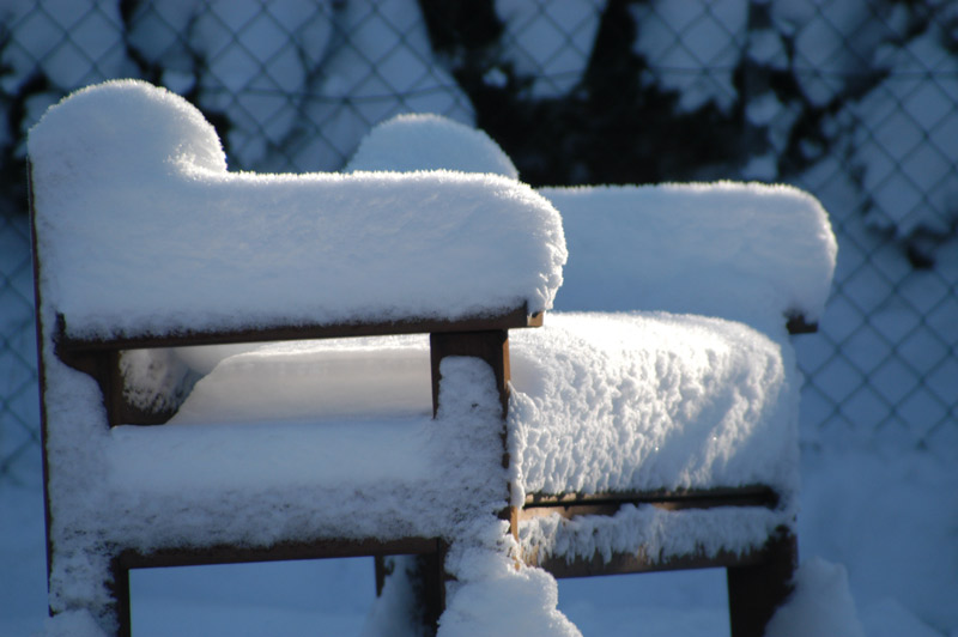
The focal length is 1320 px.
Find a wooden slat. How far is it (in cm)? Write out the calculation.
Position in the image: (292, 333)
Edge pixels: (59, 344), (540, 319)
Size in the image = sqrt((540 - 59)^2 + (344 - 319)^2) = 482 px
Physical size: about 53.1 cm
Distance = focal length * physical size / size in the image = 1320 * 53.1 / 482 = 145.4 cm
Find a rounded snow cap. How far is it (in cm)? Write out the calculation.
Position in the image: (126, 132)
Edge pixels: (30, 132), (217, 137)
Size in the image = sqrt((217 - 30)^2 + (137 - 132)^2) = 187 px
Physical size: about 20.9 cm
Distance = focal length * physical size / size in the image = 1320 * 20.9 / 187 = 147.5 cm
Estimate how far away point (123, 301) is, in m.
1.458
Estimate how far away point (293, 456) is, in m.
1.496
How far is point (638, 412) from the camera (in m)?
1.740
